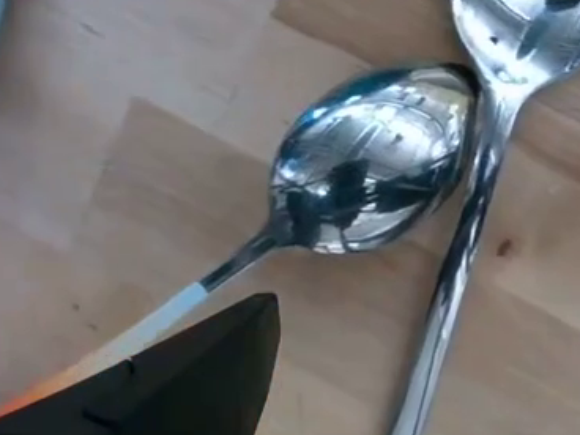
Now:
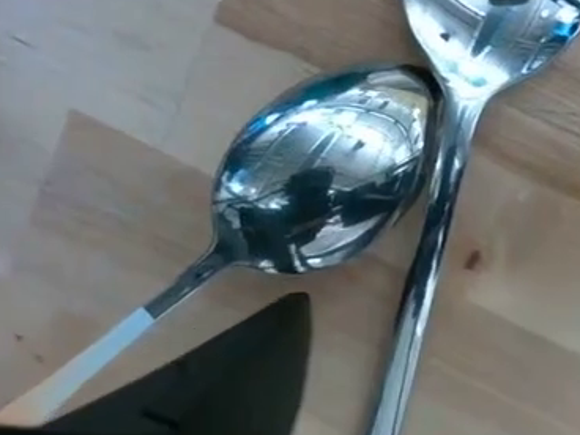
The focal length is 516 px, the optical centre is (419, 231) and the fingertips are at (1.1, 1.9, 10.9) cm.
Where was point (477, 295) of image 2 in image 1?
[507, 281]
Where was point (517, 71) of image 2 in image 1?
[558, 72]
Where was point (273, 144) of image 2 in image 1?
[321, 135]
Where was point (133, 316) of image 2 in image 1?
[187, 290]
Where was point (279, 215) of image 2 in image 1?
[325, 200]
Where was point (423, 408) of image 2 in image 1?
[451, 386]
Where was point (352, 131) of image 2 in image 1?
[392, 126]
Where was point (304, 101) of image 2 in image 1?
[350, 96]
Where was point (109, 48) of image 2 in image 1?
[171, 38]
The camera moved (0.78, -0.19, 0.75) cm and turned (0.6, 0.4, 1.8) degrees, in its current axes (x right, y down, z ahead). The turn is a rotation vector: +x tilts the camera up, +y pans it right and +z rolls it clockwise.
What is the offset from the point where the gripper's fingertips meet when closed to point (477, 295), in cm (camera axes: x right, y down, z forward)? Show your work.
In image 1: (507, 281)
Lens distortion: small
Corrected for the turn = (507, 281) rotated by (-0.6, -0.4, -1.8) degrees = (505, 284)
Shift in x = 505 − 477 = 28 px
Pixels from centre = 505 − 419 = 86 px
Depth = (focal length × move right − pixels from centre × move ahead) ÷ shift = (516 × 0.78 − 86 × 0.75) ÷ 28 = (402.48 − 64.5) ÷ 28 = 337.98 ÷ 28 = 12.1 cm
Right of the camera = (x − centre x) × depth ÷ focal length = (477 − 419) × 12.1 ÷ 516 = 1.4 cm
Down from the camera = (y − centre y) × depth ÷ focal length = (295 − 231) × 12.1 ÷ 516 = 1.5 cm
Offset = (right, down, depth) − fingertips = (1.4, 1.5, 12.1) − (1.1, 1.9, 10.9) = (0.3, -0.4, 1.2) cm
Is that point where the fingertips would close? maybe
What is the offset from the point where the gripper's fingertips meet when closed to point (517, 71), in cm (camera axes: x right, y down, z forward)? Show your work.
In image 1: (558, 72)
Lens distortion: small
Corrected for the turn = (558, 72) rotated by (-0.6, -0.4, -1.8) degrees = (549, 74)
Shift in x = 549 − 517 = 32 px
Pixels from centre = 549 − 419 = 130 px
Depth = (focal length × move right − pixels from centre × move ahead) ÷ shift = (516 × 0.78 − 130 × 0.75) ÷ 32 = (402.48 − 97.5) ÷ 32 = 304.98 ÷ 32 = 9.5 cm
Right of the camera = (x − centre x) × depth ÷ focal length = (517 − 419) × 9.5 ÷ 516 = 1.8 cm
Down from the camera = (y − centre y) × depth ÷ focal length = (71 − 231) × 9.5 ÷ 516 = -2.9 cm
Offset = (right, down, depth) − fingertips = (1.8, -2.9, 9.5) − (1.1, 1.9, 10.9) = (0.7, -4.8, -1.4) cm
Is that point where the fingertips would close? no
